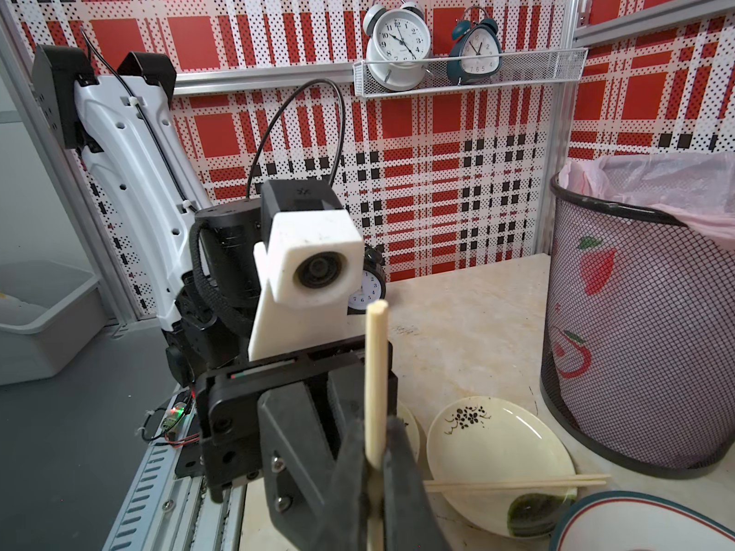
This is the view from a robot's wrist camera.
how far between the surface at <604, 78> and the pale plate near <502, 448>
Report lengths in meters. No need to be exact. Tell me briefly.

Around 0.71 m, point to point.

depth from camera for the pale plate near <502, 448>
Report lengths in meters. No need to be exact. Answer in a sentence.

The camera is 0.36 m from the pale plate near <502, 448>.

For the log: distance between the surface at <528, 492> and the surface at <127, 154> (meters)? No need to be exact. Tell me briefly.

Approximately 0.49 m.

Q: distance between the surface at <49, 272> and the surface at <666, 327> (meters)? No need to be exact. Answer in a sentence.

That's roughly 0.97 m.

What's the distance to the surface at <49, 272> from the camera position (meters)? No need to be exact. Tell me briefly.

Approximately 0.62 m.

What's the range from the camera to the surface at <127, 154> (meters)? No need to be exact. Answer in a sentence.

I'd say 0.27 m.

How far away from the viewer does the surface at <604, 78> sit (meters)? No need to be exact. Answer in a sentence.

The surface at <604, 78> sits about 0.62 m away.

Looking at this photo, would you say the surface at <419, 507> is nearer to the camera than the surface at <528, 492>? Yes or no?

Yes.

